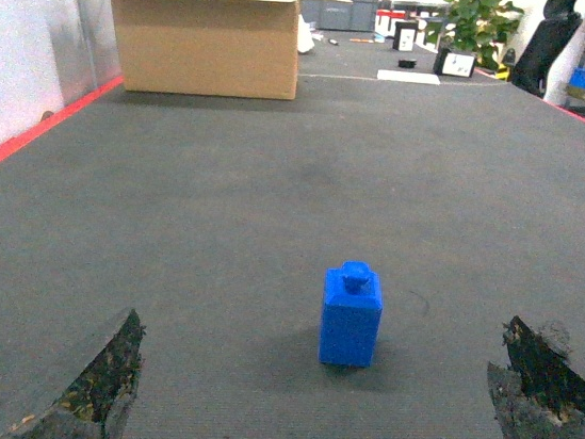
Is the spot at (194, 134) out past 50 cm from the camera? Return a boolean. true
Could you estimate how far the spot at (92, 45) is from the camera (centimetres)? 118.0 cm
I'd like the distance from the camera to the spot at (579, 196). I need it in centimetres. 72.1 cm
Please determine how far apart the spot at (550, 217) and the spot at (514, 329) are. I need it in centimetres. 64.4 cm
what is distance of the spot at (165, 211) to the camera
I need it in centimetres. 60.2 cm
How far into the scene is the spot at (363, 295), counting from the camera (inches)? 13.5 in
